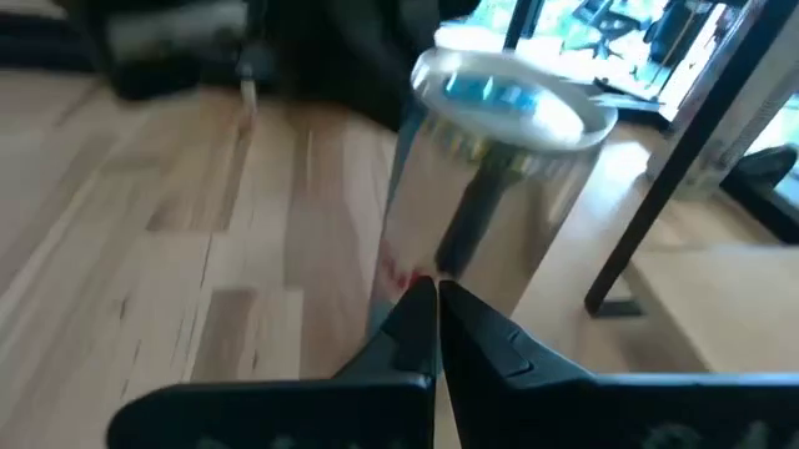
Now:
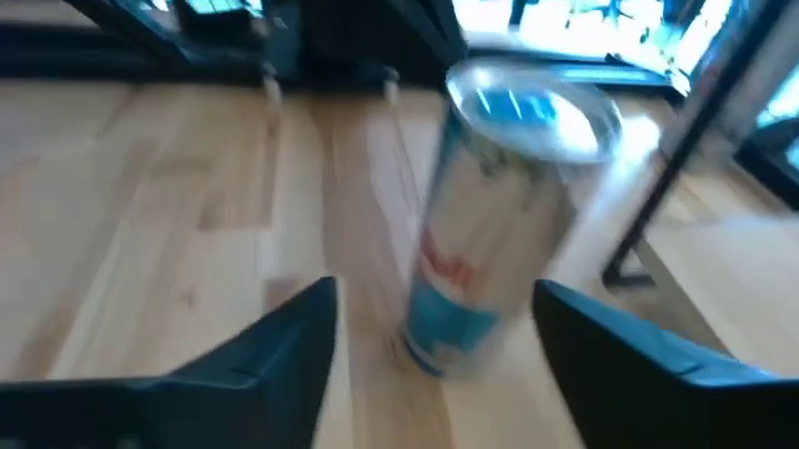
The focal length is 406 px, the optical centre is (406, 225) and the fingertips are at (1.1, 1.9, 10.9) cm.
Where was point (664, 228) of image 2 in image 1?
[653, 252]
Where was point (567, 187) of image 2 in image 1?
[542, 183]
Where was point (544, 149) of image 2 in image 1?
[512, 133]
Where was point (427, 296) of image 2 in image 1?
[384, 311]
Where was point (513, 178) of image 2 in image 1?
[476, 166]
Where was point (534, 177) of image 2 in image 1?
[501, 166]
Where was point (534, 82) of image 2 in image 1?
[515, 71]
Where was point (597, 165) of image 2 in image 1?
[576, 157]
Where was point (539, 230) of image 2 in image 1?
[511, 233]
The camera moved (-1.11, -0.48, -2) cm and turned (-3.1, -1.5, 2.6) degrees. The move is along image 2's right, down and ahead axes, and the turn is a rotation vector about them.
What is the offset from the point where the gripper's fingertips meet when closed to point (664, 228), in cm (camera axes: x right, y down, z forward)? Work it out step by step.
Match in image 1: (653, 252)
Lens distortion: small
With the camera's turn undone = (653, 252) rotated by (3.1, 1.5, -2.6) degrees = (668, 219)
Parallax in y = 219 - 228 = -9 px, too small to triangulate
Estimated depth ≈ 22.4 cm
Right of the camera ≈ 14.4 cm
Down from the camera ≈ 0.2 cm
Offset = (right, down, depth) - fingertips = (14.4, 0.2, 22.4) - (1.1, 1.9, 10.9) = (13.3, -1.7, 11.5) cm
Between the fingers? no
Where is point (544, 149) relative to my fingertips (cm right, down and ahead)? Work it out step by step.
Match in image 1: (512, 133)
Lens distortion: small
With the camera's turn undone = (512, 133) rotated by (3.1, 1.5, -2.6) degrees = (520, 104)
Parallax in y = 104 - 149 = -45 px
Pixels from centre = 104 - 225 = -121 px
Depth = (focal length · move down - pixels from centre · move ahead) / parallax = (406 · (-0.48) - (-121) · (-2)) / (-45) = (-194.88 - 242) / (-45) = -436.88 / (-45) = 9.7 cm
Right of the camera = (x - centre x) · depth / focal length = (544 - 406) · 9.7 / 406 = 3.3 cm
Down from the camera = (y - centre y) · depth / focal length = (149 - 225) · 9.7 / 406 = -1.8 cm
Offset = (right, down, depth) - fingertips = (3.3, -1.8, 9.7) - (1.1, 1.9, 10.9) = (2.2, -3.7, -1.2) cm
Between the fingers? no
